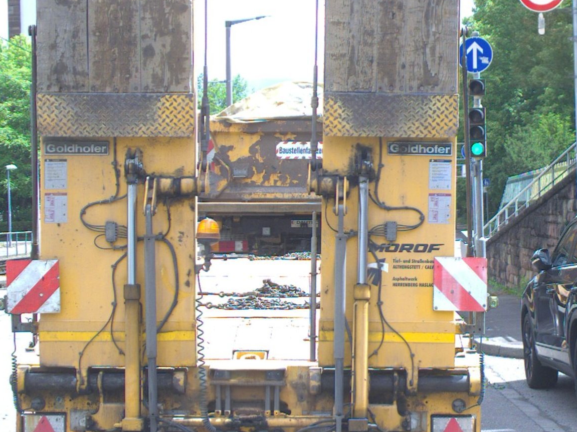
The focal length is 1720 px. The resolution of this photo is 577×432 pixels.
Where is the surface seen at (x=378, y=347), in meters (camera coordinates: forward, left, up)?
(8.74, -0.46, -0.67)

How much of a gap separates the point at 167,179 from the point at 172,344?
87cm

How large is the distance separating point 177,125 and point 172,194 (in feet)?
1.18

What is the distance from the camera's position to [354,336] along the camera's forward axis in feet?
29.2

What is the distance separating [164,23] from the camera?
8882mm

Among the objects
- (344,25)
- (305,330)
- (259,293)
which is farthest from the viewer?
(259,293)

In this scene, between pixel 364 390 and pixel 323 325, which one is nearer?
pixel 364 390

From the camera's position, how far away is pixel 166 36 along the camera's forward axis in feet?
29.2

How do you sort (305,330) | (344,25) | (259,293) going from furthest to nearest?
(259,293)
(305,330)
(344,25)

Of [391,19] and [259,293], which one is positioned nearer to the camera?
[391,19]

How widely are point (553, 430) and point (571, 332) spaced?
3.59 feet

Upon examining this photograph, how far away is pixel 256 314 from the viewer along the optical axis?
11300 millimetres

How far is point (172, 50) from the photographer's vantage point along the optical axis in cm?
888

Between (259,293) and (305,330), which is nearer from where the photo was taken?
(305,330)

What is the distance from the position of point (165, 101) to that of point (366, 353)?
167cm

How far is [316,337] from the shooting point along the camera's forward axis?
9.91 m

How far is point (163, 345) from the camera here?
8800 millimetres

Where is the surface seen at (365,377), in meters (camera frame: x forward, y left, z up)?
(8.93, -0.40, -0.84)

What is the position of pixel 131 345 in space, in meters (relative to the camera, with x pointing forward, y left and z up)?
(9.15, 0.84, -0.69)

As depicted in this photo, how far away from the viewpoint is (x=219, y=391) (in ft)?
30.3

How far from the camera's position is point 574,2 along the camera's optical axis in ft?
64.5

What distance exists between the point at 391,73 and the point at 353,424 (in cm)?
183

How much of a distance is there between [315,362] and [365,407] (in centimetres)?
57
